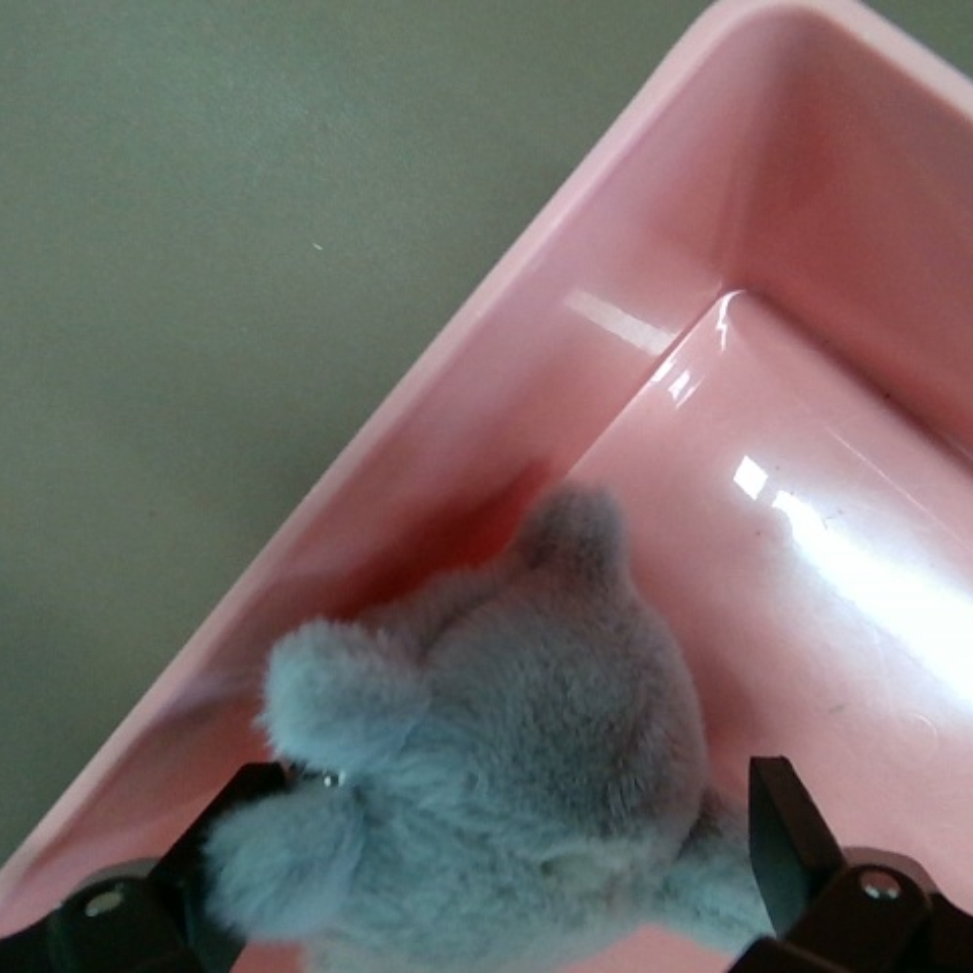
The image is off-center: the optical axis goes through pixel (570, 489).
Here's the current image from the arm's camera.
Determine where the grey plush toy lies with respect to the gripper's fingertips, reporting x, y, z in mm with camera axes x right, y down, z forward.
Answer:
(0, -8, -35)
